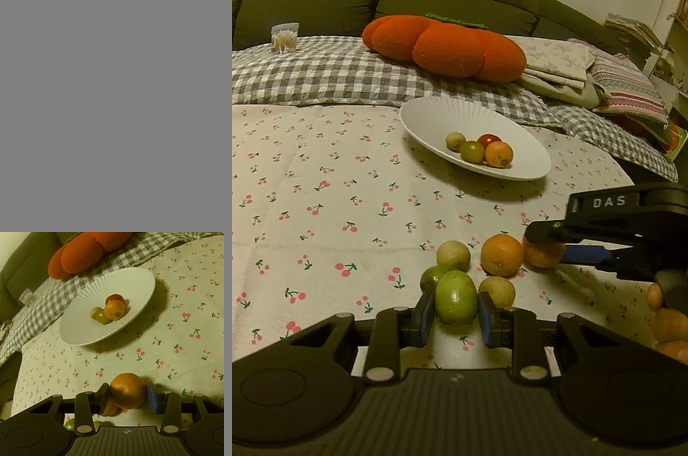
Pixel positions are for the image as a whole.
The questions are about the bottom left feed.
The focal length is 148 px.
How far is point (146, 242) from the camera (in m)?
0.329
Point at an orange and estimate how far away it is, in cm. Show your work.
Location: (128, 390)
Opposite edges: (128, 372), (128, 409)
Apparent size = 409 - 372 = 37 px
Real size ≈ 3.5 cm
Distance = focal length * real size / apparent size = 148 * 3.5 / 37 = 14.0 cm
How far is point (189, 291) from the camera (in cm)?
21.9
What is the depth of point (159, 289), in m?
0.263
